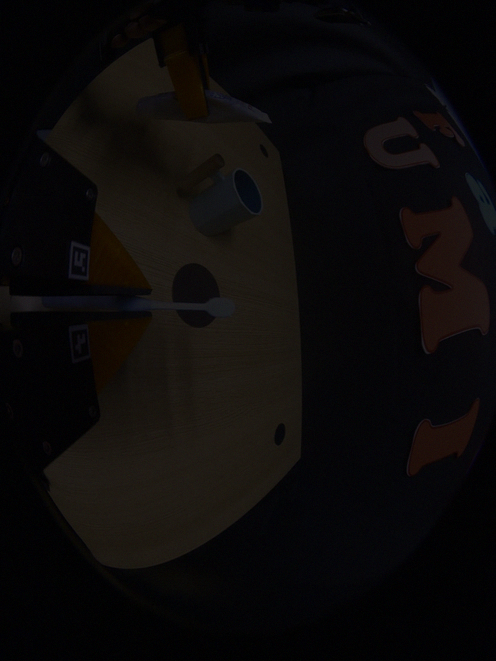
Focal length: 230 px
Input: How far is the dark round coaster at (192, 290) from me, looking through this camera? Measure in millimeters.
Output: 270 millimetres
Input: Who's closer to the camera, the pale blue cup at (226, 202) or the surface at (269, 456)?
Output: the pale blue cup at (226, 202)
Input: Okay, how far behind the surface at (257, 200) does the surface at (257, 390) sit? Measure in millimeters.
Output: 114 millimetres
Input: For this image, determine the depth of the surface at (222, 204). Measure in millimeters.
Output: 240 millimetres
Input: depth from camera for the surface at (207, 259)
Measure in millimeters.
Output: 298 millimetres
